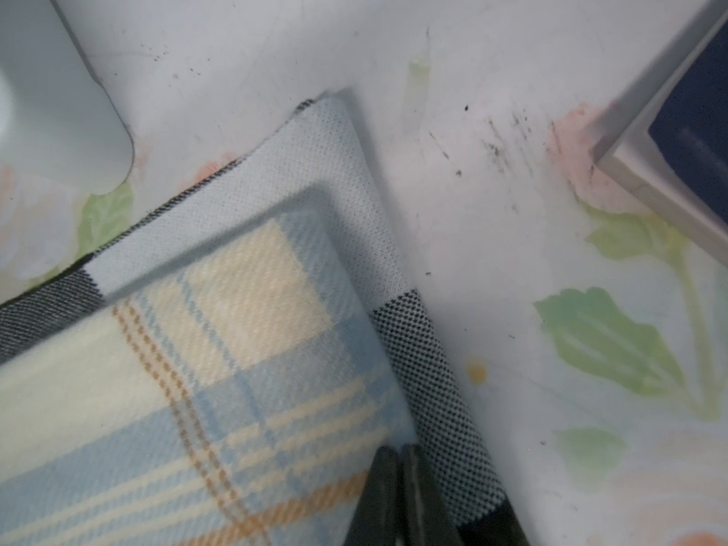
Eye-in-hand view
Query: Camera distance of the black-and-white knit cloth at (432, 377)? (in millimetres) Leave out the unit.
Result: 105
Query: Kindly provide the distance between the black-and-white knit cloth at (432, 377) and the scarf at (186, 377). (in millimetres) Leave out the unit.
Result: 82
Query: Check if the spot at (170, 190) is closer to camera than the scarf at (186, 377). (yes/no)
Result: No.
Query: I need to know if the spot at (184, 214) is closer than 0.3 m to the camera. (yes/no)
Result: Yes.
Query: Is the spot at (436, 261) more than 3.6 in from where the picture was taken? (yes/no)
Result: Yes.
